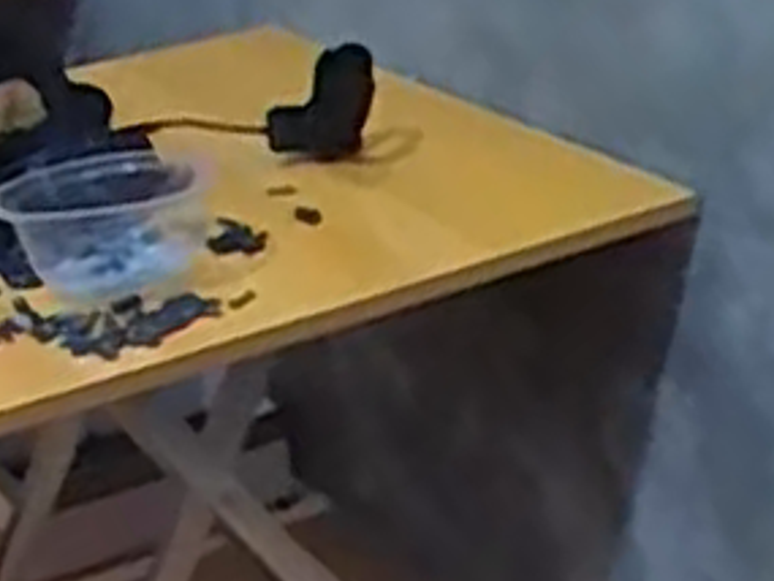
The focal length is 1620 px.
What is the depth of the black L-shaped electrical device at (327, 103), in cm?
115.0
